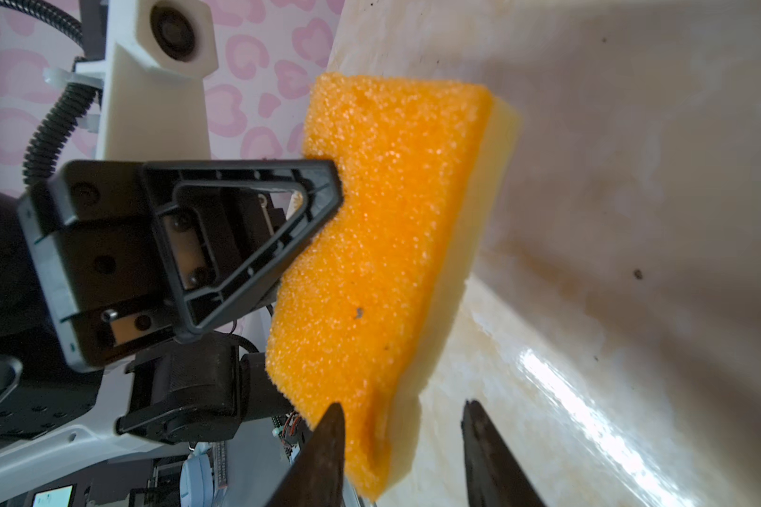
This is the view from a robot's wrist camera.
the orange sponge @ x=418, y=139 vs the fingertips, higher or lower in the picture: Higher.
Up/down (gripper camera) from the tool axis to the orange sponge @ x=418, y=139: Up.
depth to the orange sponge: 9.2 centimeters.
